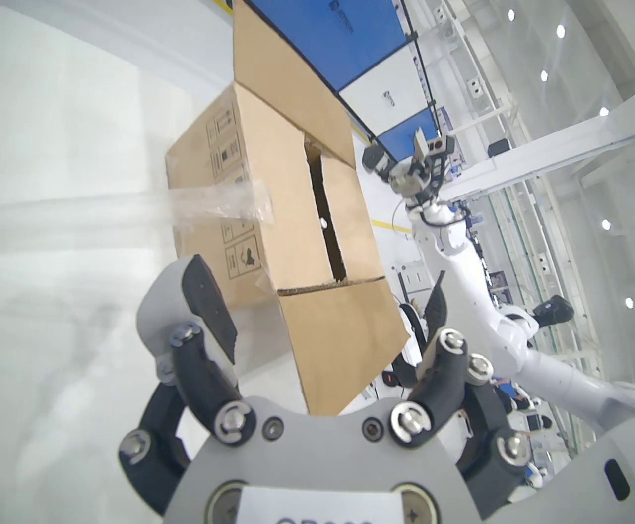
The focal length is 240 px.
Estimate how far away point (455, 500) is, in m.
0.046
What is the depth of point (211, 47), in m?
1.430
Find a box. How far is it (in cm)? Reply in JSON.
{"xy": [325, 283], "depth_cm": 28.3}
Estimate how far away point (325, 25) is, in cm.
212.9
